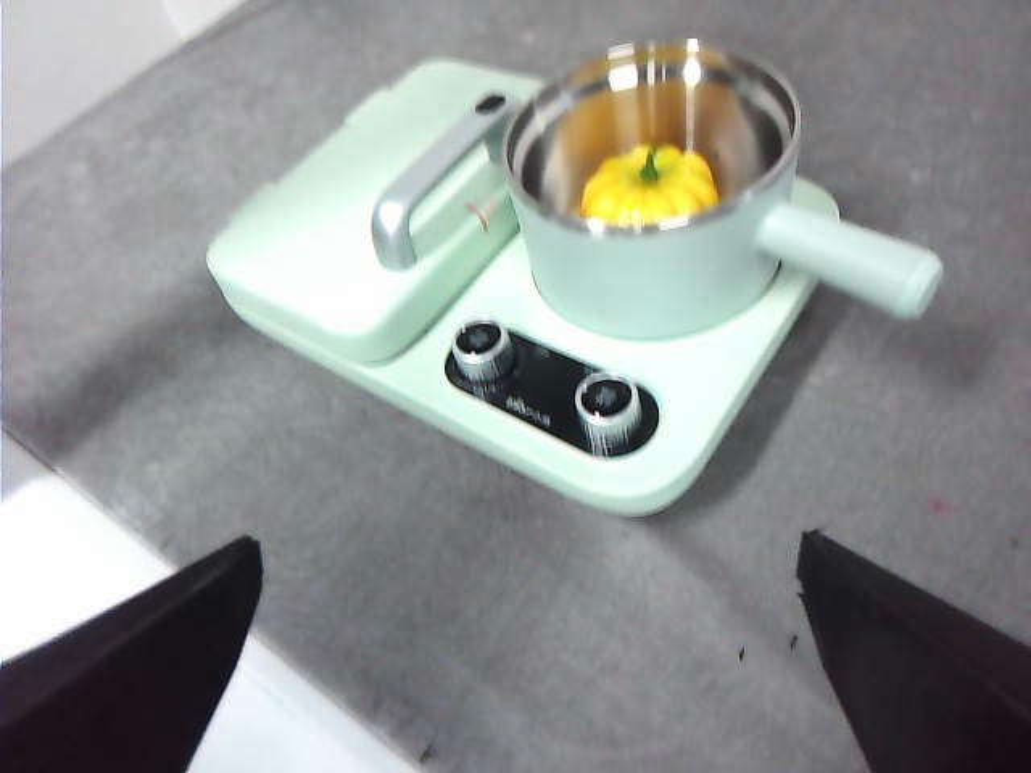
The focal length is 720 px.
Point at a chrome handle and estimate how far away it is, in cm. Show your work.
Pixel: (477, 128)
Edge pixels: (377, 254), (503, 96)
Size in pixels = √((503 - 377)² + (254 - 96)²) = 202 px
Physical size ≈ 13.1 cm
Distance from the camera = focal length × physical size / size in pixels = 720 × 13.1 / 202 = 46.7 cm
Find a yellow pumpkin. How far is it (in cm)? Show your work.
Pixel: (641, 186)
Edge pixels: (587, 185), (714, 185)
Size in pixels = 714 - 587 = 127 px
Physical size ≈ 7.3 cm
Distance from the camera = focal length × physical size / size in pixels = 720 × 7.3 / 127 = 41.4 cm
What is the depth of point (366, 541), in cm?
43.3
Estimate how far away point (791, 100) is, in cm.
36.6
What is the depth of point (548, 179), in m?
0.419
